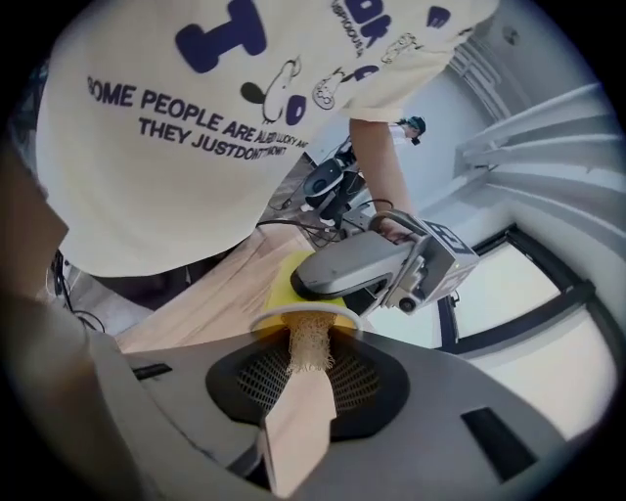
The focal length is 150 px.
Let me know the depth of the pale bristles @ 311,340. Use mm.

~89 millimetres

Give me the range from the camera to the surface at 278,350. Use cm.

~8.0 centimetres

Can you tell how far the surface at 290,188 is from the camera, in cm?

~168.0 centimetres

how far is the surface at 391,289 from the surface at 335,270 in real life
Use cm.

~9.6 centimetres

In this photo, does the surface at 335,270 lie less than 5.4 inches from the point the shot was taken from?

Yes

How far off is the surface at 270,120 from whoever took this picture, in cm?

~7.2 centimetres

